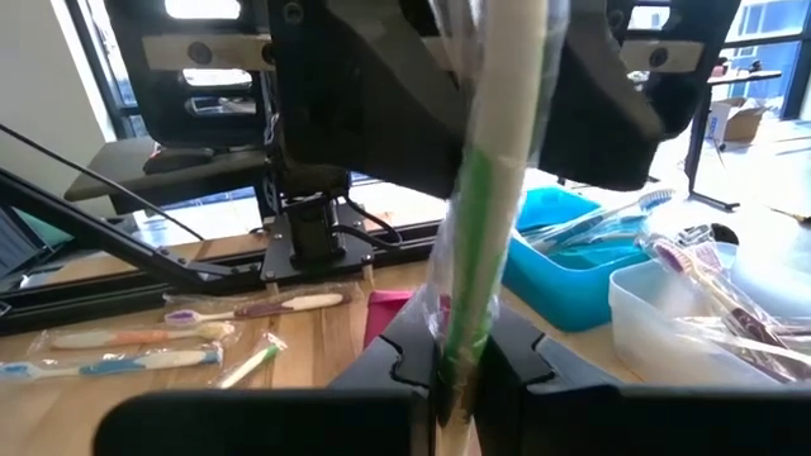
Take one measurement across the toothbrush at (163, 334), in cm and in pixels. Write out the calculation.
Physical span ≈ 18.0 cm
Edge pixels: (52, 342), (233, 330)
Apparent span = √((233 − 52)² + (342 − 330)²) = 181 px
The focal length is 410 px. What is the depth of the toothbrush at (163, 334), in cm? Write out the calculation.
Distance from the camera = focal length × physical span / apparent span = 410 × 18.0 / 181 = 40.8 cm
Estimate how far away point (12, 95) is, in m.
2.596
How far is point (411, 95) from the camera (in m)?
0.068
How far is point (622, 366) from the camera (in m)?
0.309
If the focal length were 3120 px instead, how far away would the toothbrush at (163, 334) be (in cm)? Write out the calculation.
Distance from the camera = focal length × physical span / apparent span = 3120 × 18.0 / 181 = 310.3 cm
